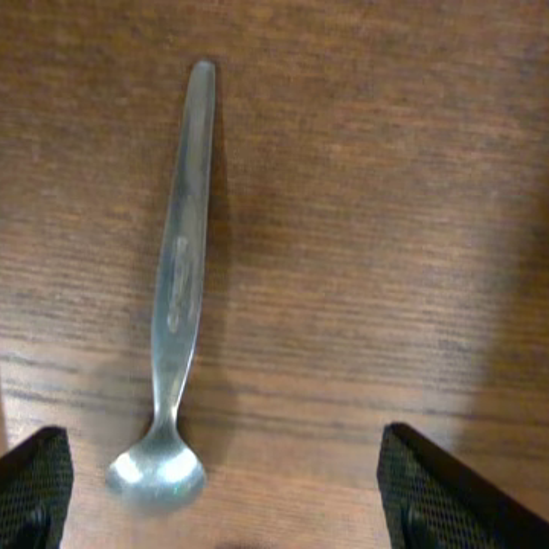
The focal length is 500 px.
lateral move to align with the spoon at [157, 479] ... 2.0 centimeters left
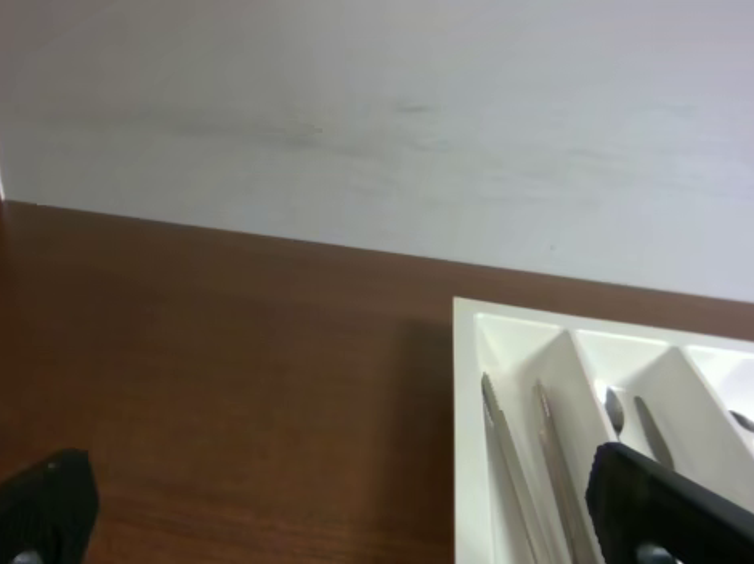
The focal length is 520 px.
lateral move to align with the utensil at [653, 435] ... 22.4 centimeters right
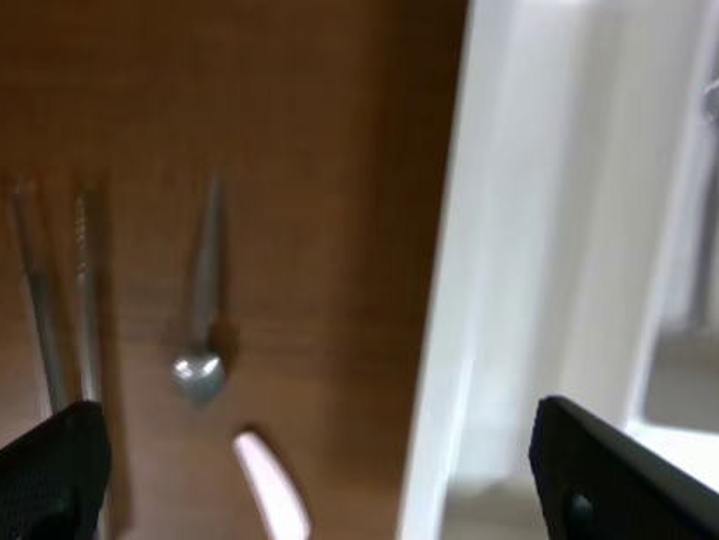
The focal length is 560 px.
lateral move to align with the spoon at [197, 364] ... 7.1 centimeters left
